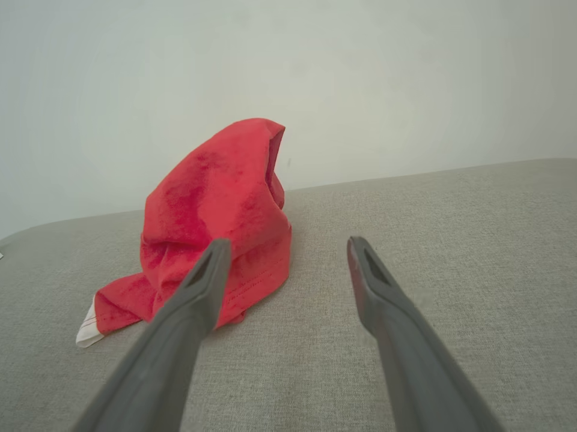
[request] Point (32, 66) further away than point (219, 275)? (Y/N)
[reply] Y
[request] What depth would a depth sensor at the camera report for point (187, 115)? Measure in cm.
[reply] approximately 60.4 cm
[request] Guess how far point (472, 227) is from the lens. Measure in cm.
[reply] approximately 27.6 cm
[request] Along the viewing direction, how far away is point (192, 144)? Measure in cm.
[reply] approximately 62.8 cm
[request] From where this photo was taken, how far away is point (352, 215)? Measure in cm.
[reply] approximately 33.9 cm
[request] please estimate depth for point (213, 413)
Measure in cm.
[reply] approximately 17.2 cm
